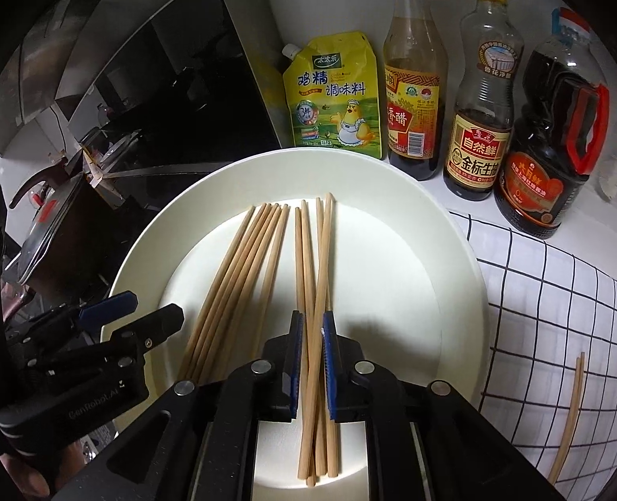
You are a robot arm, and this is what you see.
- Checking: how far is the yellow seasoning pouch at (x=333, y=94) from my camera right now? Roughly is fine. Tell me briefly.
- 0.26 m.
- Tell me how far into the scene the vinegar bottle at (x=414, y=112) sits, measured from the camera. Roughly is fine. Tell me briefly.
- Approximately 0.19 m.
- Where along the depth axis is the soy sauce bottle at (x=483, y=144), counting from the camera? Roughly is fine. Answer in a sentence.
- That's 0.17 m.
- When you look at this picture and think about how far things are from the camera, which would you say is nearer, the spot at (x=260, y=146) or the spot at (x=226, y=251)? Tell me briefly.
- The spot at (x=226, y=251).
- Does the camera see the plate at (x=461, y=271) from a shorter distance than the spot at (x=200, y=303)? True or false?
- true
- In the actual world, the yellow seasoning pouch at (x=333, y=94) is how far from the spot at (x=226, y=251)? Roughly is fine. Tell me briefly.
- About 0.23 m, straight-line.
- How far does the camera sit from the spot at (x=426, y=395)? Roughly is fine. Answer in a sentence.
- I'd estimate 0.06 m.
